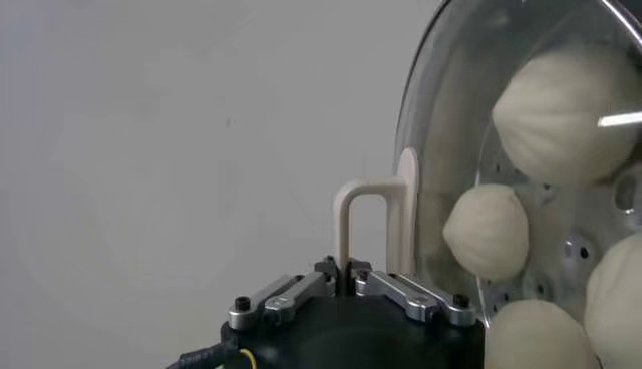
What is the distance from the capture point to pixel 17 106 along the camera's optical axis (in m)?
0.538

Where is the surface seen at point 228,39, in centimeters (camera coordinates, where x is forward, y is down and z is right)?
(52.3, -23.6, -15.3)

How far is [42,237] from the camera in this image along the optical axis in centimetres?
54.4

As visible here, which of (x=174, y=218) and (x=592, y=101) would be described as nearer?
(x=592, y=101)

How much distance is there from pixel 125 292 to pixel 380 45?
57.9 centimetres

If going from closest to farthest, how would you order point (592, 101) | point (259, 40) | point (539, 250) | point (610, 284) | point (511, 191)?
point (610, 284) → point (592, 101) → point (539, 250) → point (511, 191) → point (259, 40)

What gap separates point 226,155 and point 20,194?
0.352 m

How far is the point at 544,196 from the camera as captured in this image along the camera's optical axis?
22.6cm

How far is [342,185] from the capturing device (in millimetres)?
529

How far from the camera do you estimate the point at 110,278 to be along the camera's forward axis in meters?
0.543

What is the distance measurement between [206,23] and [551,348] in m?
0.583

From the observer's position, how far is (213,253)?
1.761ft

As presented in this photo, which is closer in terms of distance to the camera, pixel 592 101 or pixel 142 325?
pixel 592 101

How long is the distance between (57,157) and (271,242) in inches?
14.97

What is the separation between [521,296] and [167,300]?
0.514 metres

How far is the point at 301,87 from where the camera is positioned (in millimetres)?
524

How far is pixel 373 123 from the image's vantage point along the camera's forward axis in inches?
20.66

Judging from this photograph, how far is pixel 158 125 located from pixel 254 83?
170 millimetres

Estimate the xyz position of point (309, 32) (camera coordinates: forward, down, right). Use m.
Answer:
(0.521, -0.246, -0.023)

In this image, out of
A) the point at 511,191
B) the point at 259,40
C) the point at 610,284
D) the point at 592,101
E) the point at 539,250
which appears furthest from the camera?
the point at 259,40

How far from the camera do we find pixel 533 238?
0.236 meters

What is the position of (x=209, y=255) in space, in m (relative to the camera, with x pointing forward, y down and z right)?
(0.537, 0.110, -0.188)

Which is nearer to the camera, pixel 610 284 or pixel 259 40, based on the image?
pixel 610 284
